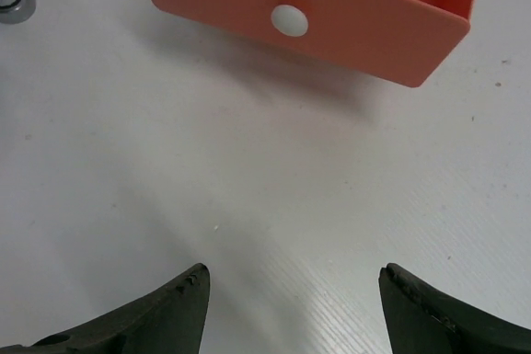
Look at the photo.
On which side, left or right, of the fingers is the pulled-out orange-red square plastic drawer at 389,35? right
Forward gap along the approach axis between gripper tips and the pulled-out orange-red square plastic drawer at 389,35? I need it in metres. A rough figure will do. 0.12
